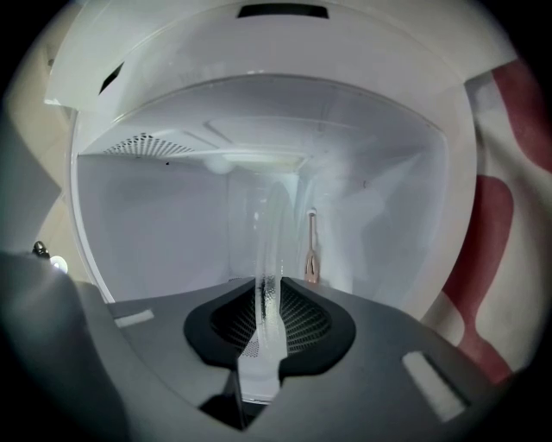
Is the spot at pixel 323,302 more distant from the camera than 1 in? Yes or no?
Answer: Yes.
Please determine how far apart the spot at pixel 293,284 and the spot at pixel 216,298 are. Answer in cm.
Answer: 5.3 cm.
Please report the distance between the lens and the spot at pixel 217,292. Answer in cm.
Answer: 7.5 cm.
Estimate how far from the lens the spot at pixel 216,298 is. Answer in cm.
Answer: 6.7 cm.
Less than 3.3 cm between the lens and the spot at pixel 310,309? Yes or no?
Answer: No.
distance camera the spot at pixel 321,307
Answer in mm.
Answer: 62 mm.
